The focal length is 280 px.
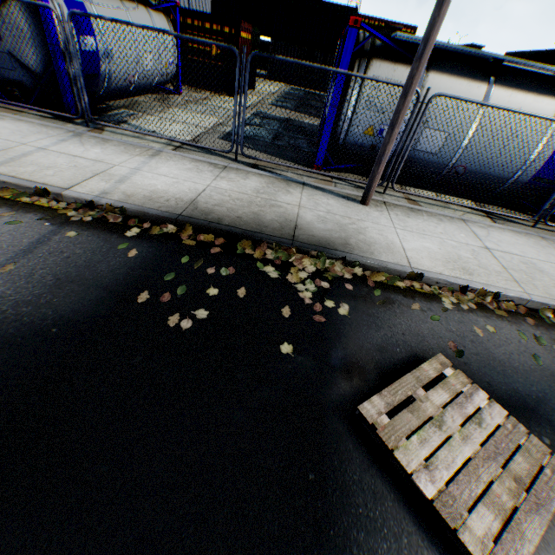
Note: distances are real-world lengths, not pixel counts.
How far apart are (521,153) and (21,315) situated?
9.79 meters

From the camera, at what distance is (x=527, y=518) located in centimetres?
202

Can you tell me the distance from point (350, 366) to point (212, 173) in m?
4.88

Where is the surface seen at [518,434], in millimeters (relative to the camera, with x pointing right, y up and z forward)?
(2188, -1431, 2523)

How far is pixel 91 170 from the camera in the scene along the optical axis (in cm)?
509

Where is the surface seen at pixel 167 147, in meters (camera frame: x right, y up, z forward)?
(-2.67, 3.16, 6.76)

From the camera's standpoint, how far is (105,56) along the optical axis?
7.78 m

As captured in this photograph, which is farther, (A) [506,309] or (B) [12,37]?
(B) [12,37]

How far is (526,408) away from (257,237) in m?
3.85

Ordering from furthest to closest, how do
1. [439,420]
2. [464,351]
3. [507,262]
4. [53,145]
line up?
[53,145], [507,262], [464,351], [439,420]

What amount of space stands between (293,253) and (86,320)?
2.80 metres

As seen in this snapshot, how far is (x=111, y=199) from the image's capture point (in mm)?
4430

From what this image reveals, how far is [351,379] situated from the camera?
2865 millimetres

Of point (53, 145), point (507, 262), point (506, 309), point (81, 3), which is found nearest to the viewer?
point (506, 309)

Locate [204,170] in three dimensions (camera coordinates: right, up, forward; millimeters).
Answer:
(-1597, 2334, 6047)

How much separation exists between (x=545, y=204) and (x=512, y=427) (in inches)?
254

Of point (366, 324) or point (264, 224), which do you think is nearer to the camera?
point (366, 324)

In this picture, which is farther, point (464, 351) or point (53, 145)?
point (53, 145)

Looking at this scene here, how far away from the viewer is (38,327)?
271 centimetres

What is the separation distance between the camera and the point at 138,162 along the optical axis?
18.9 ft

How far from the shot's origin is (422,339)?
3490 mm

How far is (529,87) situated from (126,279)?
8960 mm

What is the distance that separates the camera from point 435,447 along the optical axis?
90.9 inches
